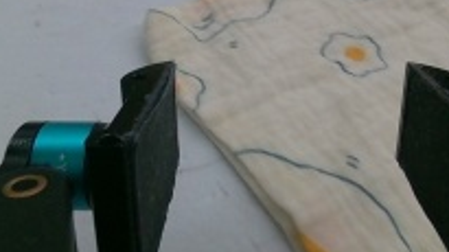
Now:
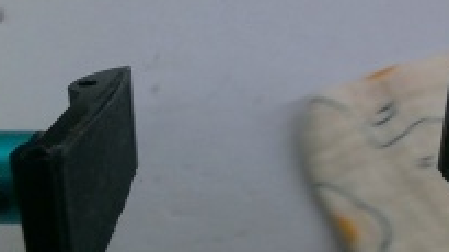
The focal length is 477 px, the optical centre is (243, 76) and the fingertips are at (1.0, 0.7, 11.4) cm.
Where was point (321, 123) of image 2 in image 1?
[154, 25]
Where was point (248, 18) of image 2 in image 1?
out of view
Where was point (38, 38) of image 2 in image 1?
out of view
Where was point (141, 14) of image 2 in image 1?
out of view
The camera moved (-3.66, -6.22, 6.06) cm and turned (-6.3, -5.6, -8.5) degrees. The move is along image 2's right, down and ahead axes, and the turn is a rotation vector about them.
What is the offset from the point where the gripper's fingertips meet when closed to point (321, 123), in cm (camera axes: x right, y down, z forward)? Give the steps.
In image 1: (154, 25)
Lens distortion: small
With the camera's turn undone = (154, 25) rotated by (6.3, 5.6, 8.5) degrees = (213, -37)
Disparity in y = -37 - 123 = -160 px
Pixels from centre = -37 - 76 = -113 px
Depth = (focal length · move down - pixels from centre · move ahead) / disparity = (477 · (-6.22) - (-113) · 6.06) / (-160) = (-2966.94 - (-684.78)) / (-160) = -2282.16 / (-160) = 14.3 cm
Right of the camera = (x - centre x) · depth / focal length = (321 - 243) · 14.3 / 477 = 2.3 cm
Down from the camera = (y - centre y) · depth / focal length = (123 - 76) · 14.3 / 477 = 1.4 cm
From the fingertips = (right, down, depth) - fingertips = (2.3, 1.4, 14.3) - (1.0, 0.7, 11.4) = (1.3, 0.7, 2.9) cm
Between the fingers? no
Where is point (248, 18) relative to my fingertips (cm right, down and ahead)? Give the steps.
In image 1: out of view, so can't triangulate
Depth by eye ≈ 17.2 cm
Right of the camera = (x - centre x) · depth / focal length = (248 - 243) · 17.2 / 477 = 0.2 cm
Down from the camera = (y - centre y) · depth / focal length = (18 - 76) · 17.2 / 477 = -2.1 cm
From the fingertips = (right, down, depth) - fingertips = (0.2, -2.1, 17.2) - (1.0, 0.7, 11.4) = (-0.8, -2.8, 5.8) cm
Between the fingers? no
